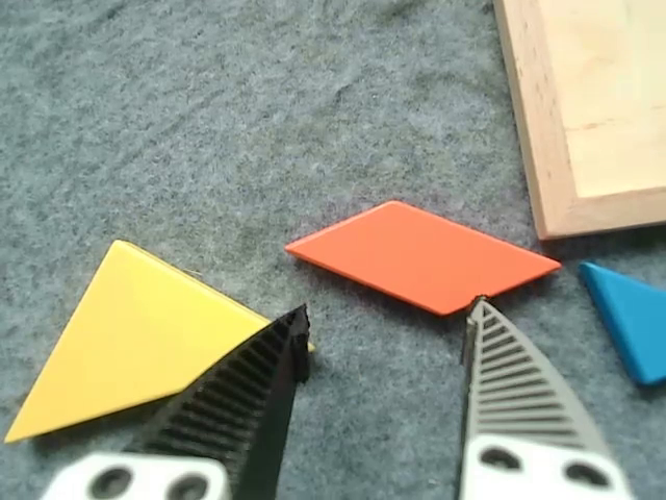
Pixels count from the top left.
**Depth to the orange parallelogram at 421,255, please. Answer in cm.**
13

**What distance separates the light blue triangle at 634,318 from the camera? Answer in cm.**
12

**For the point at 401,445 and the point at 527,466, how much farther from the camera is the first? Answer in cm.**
6

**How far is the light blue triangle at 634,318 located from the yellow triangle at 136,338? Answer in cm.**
13

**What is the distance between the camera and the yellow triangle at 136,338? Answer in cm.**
13

